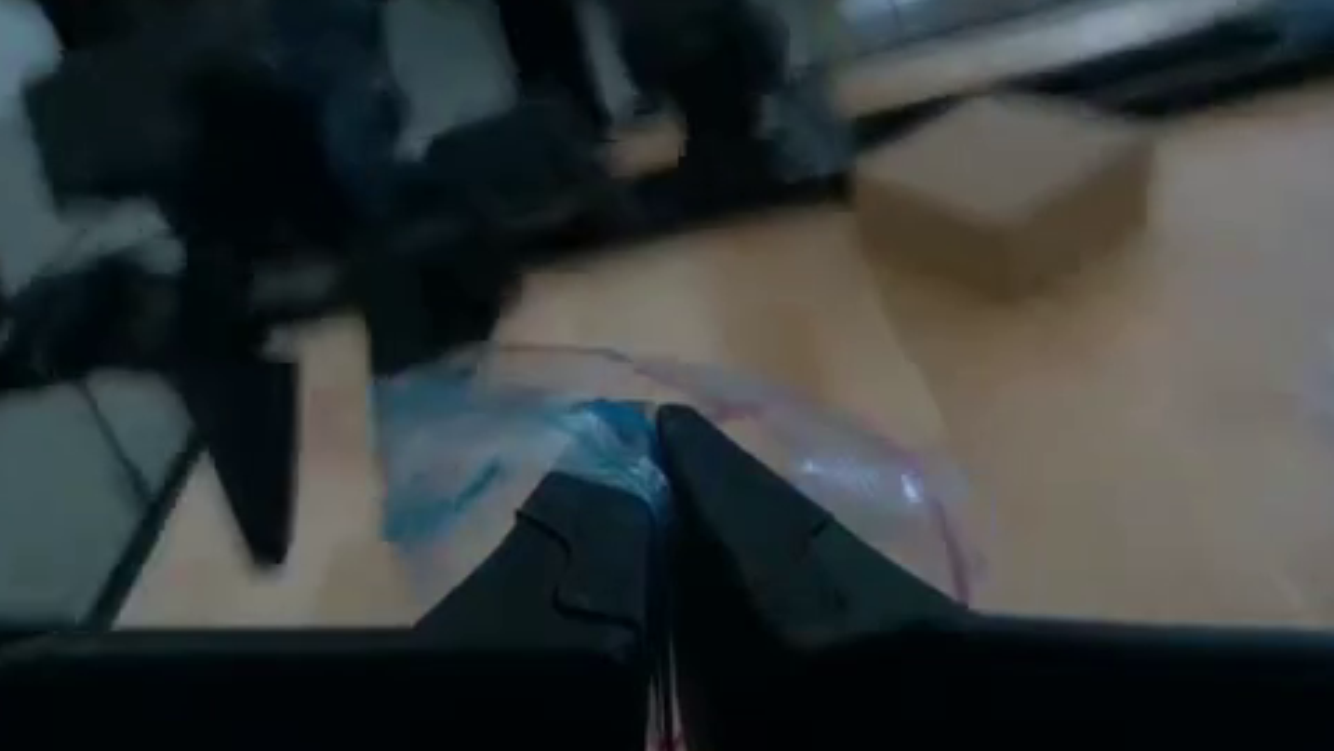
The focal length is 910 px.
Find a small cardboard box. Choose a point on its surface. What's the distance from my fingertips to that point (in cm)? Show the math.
Where the fingertips would meet: pixel (641, 443), depth: about 10.9 cm
Small cardboard box: pixel (1011, 188), depth: about 44.5 cm
Ahead = object depth - fingertip depth = 44.5 - 10.9 = 33.6 cm
Right of the fingertips: about 21.5 cm
Down from the fingertips: about -6.8 cm
Total distance = sqrt(ahead^2 + right^2 + down^2) = sqrt(33.6^2 + 21.5^2 + (-6.8)^2) = 40.5 cm
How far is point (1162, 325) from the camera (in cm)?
40.8
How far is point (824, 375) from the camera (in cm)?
44.9
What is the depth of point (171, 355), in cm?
25.6
